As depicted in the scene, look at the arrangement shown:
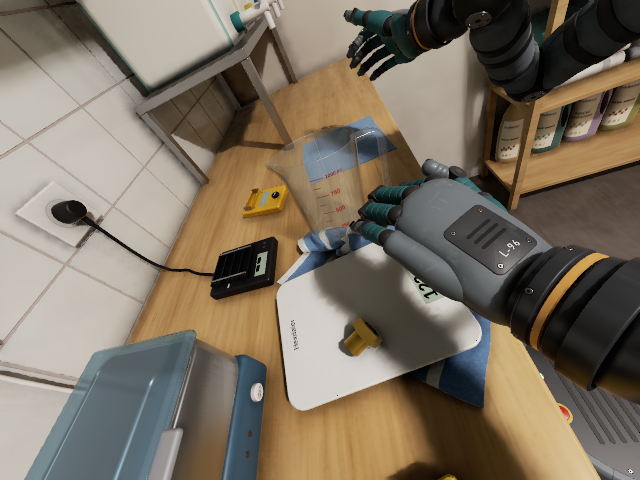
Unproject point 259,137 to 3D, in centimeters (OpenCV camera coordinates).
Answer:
(-21.1, -35.7, 86.9)

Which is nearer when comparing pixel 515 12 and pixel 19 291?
pixel 515 12

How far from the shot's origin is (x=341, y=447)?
0.813ft

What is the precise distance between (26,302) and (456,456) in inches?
22.25

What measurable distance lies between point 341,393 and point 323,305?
0.104 metres

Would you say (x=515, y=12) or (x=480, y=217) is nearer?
(x=480, y=217)

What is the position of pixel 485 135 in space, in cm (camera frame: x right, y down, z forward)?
(89.8, -56.7, 135.3)

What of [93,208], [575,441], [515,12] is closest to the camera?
[575,441]

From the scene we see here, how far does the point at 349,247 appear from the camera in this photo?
36.3 centimetres

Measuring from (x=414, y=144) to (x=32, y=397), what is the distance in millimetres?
1591

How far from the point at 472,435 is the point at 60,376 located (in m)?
0.541

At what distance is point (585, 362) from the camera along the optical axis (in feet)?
0.339

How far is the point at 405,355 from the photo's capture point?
0.850 ft

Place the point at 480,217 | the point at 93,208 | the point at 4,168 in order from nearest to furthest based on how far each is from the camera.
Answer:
the point at 480,217 < the point at 4,168 < the point at 93,208

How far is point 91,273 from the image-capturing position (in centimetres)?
44.3

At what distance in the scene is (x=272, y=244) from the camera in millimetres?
453

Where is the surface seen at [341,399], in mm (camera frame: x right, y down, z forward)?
(24, 175, 274)

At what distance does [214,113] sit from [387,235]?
1.079m

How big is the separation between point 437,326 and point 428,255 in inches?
5.51

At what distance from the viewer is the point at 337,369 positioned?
0.908 ft

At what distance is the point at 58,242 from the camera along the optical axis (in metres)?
0.411

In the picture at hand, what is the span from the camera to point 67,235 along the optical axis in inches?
16.43

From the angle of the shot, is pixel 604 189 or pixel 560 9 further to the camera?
pixel 604 189
